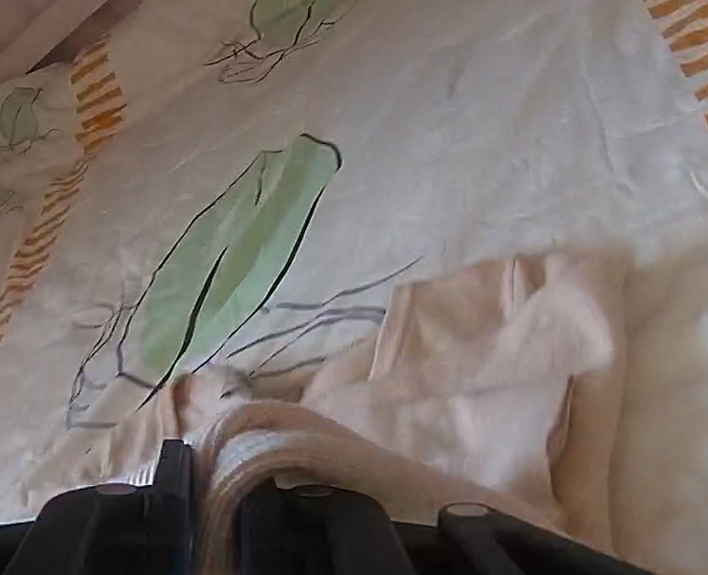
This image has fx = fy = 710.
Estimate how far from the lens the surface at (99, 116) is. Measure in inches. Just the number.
43.0
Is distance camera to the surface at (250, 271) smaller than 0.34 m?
no
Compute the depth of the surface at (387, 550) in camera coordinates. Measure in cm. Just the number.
8.1
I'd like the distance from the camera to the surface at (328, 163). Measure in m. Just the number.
0.546
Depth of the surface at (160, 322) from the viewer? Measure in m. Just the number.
0.571
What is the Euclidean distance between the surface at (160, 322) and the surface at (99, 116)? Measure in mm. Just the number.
659
